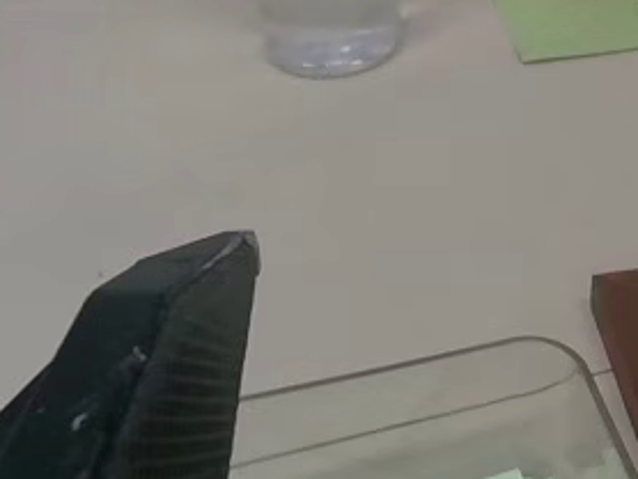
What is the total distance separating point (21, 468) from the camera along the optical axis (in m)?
0.066

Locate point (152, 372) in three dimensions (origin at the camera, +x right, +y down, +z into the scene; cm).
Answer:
(-1.3, 1.0, 7.3)

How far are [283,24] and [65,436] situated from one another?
0.361 meters

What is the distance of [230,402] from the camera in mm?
96

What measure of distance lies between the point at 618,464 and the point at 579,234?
0.333 feet

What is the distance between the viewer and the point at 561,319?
0.884ft

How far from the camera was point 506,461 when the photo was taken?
23.0cm

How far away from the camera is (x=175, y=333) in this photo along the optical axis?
7.8cm

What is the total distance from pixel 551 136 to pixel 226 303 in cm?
29.2

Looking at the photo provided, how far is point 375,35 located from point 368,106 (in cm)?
4.2

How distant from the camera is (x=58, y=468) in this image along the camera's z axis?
6.5 centimetres

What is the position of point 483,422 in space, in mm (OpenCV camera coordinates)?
(44, 49, 240)

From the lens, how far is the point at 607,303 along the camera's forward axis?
0.256 meters

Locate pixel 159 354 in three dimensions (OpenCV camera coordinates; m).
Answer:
(-0.012, 0.009, 0.074)

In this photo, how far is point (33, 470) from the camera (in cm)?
6.6

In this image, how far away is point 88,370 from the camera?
0.073m
